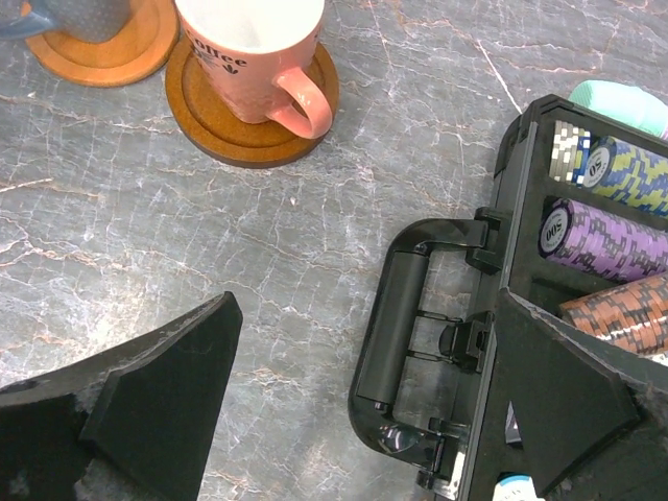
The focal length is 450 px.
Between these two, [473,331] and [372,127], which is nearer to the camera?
[473,331]

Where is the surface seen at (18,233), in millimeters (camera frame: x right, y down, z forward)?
(-177, -10, 267)

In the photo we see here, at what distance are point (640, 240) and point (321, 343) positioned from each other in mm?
192

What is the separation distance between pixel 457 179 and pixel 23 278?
270mm

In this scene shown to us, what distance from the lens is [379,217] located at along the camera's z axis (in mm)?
296

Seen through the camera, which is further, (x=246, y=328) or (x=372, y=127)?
(x=372, y=127)

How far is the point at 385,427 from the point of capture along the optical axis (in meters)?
0.24

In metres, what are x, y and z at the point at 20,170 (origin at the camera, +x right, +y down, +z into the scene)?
(-0.181, -0.046, 0.276)

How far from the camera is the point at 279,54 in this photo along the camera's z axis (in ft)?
0.69

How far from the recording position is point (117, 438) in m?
0.08

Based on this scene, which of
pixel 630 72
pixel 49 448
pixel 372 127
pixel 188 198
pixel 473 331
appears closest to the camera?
pixel 49 448

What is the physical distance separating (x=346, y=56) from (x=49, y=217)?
215mm

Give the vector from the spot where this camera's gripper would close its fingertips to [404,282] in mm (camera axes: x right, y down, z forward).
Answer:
(31, 2, 115)

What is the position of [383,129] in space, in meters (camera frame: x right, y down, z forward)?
(0.035, -0.084, 0.312)

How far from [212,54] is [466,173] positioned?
0.18 metres

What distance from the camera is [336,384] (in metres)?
0.27

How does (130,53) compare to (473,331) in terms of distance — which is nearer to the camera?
(473,331)

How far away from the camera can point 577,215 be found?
0.783ft

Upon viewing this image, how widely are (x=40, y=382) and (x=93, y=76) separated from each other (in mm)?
264

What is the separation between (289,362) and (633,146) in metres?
0.24

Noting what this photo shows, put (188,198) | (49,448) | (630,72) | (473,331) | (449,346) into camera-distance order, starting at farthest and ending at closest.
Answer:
(630,72) → (188,198) → (449,346) → (473,331) → (49,448)

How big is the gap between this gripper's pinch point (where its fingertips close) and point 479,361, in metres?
0.11

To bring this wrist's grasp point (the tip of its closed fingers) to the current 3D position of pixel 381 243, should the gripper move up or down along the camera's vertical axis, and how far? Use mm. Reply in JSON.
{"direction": "up", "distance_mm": 22}

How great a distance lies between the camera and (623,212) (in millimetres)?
260

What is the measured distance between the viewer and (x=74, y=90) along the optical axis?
29.2 cm

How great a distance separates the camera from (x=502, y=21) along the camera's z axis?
0.35 m

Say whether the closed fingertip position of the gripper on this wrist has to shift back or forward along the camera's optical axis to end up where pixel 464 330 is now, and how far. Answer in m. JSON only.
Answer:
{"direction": "forward", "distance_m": 0.091}
